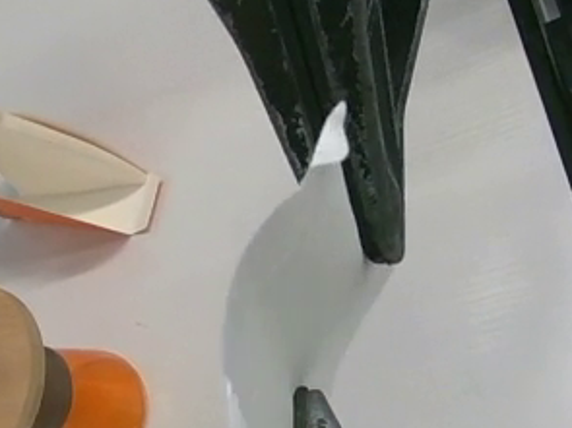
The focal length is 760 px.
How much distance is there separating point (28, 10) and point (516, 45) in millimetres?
455

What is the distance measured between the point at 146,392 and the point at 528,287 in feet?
0.894

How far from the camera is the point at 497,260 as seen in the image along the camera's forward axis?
472 millimetres

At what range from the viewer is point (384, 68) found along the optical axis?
134 mm

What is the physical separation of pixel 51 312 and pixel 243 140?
0.202 m

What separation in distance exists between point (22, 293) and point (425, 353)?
33.5 cm

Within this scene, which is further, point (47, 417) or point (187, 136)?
point (187, 136)

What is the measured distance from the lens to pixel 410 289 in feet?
1.594

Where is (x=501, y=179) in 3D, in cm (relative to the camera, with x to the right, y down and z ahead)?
(13.9, -2.2, 49.1)

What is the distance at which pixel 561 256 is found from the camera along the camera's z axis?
457mm

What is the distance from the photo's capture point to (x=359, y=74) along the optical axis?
117 mm

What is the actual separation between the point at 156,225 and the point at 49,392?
182 mm

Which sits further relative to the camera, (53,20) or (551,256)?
(53,20)

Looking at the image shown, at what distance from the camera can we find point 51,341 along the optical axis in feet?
1.913

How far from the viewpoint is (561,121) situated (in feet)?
1.619

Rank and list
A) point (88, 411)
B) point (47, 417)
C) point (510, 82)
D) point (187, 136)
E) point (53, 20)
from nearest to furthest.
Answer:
1. point (47, 417)
2. point (88, 411)
3. point (510, 82)
4. point (187, 136)
5. point (53, 20)

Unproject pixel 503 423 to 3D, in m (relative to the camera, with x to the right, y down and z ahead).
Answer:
(0.128, 0.123, 0.432)

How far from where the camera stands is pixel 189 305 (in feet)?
1.793

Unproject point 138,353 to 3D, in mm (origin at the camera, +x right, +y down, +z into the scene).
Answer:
(-108, 102, 548)

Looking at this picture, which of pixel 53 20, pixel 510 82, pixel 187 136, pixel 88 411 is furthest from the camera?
pixel 53 20

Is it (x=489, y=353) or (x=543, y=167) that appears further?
(x=543, y=167)

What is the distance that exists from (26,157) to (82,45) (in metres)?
0.152

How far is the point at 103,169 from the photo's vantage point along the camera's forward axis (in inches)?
23.18
